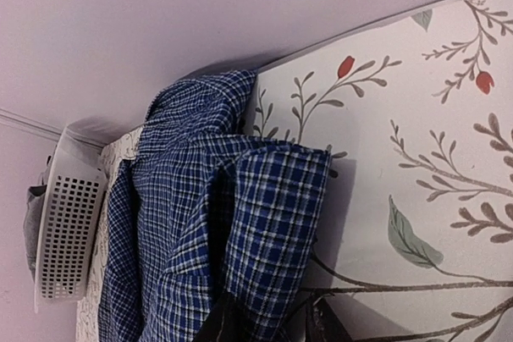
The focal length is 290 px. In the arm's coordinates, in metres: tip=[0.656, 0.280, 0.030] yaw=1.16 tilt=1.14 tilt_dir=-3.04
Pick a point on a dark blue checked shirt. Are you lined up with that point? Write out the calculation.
Dark blue checked shirt: pixel (215, 207)
Where the gripper would land, going straight down: (270, 302)
Offset right in the picture ≈ -0.022 m
Offset up in the picture ≈ 0.040 m
Picture right, in the arm's axes = (cos(yaw), sin(yaw)) = (cos(1.16), sin(1.16)) = (0.399, 0.917)
Picture up, in the arm's axes = (-sin(yaw), cos(yaw)) = (-0.917, 0.399)
Move = offset right * picture right + offset up * picture up = -0.022 * (0.399, 0.917) + 0.040 * (-0.917, 0.399) = (-0.045, -0.004) m
New position = tip + move = (0.656, 0.280) + (-0.045, -0.004) = (0.611, 0.276) m
Length of the move = sqrt((-0.045)^2 + (-0.004)^2) = 0.045 m
Lined up (within 0.02 m)? 0.045 >= 0.02, so no
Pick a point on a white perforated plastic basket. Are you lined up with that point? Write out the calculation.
White perforated plastic basket: pixel (77, 181)
Where the gripper would land, going straight down: (270, 302)
Offset right in the picture ≈ -0.412 m
Offset up in the picture ≈ 0.158 m
Picture right, in the arm's axes = (cos(yaw), sin(yaw)) = (cos(1.16), sin(1.16)) = (0.399, 0.917)
Picture up, in the arm's axes = (-sin(yaw), cos(yaw)) = (-0.917, 0.399)
Move = offset right * picture right + offset up * picture up = -0.412 * (0.399, 0.917) + 0.158 * (-0.917, 0.399) = (-0.309, -0.315) m
New position = tip + move = (0.656, 0.280) + (-0.309, -0.315) = (0.347, -0.035) m
Length of the move = sqrt((-0.309)^2 + (-0.315)^2) = 0.441 m
Lined up (within 0.02 m)? 0.441 >= 0.02, so no
